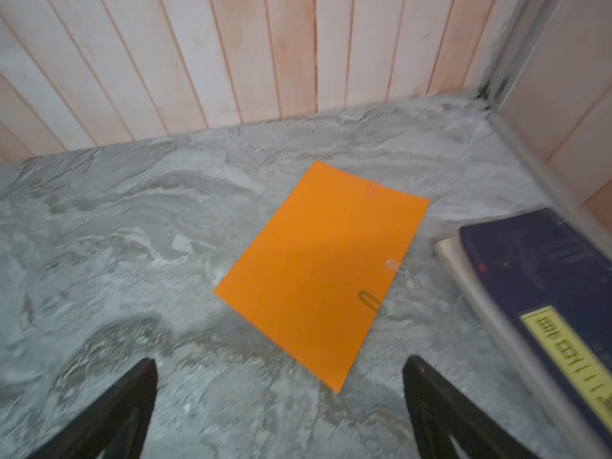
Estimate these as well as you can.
### Ignore everything else; how wide is the thin orange rectangular sheet?
1) 7.3cm
2) 3.5cm
3) 15.5cm
3

### Please, the length of the thin orange rectangular sheet?
1) 46.3cm
2) 22.4cm
2

